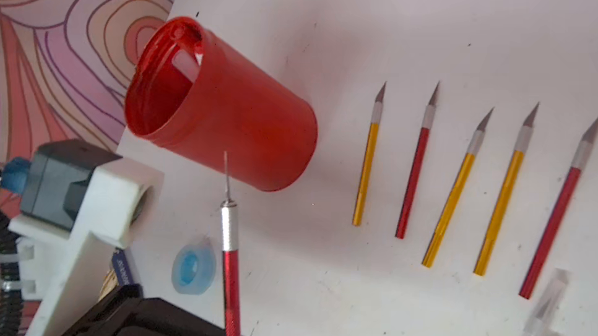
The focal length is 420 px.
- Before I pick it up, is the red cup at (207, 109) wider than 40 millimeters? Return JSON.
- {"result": true}
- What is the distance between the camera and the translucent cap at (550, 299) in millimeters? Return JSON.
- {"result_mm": 283}
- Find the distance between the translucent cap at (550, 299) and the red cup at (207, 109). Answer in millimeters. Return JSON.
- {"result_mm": 285}
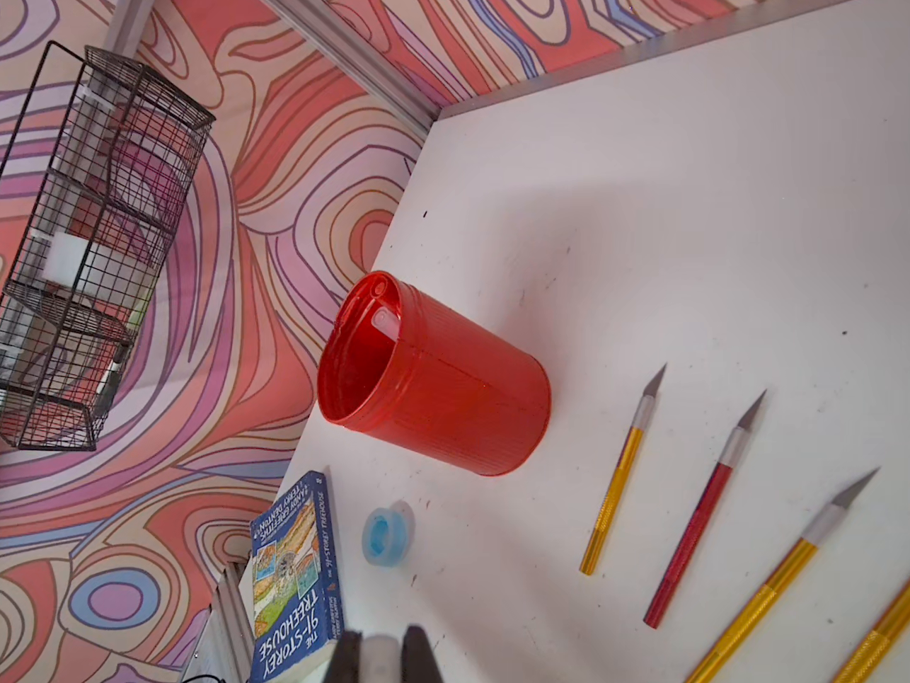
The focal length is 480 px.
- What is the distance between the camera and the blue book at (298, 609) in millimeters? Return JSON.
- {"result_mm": 523}
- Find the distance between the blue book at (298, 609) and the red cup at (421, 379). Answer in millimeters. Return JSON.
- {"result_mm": 343}
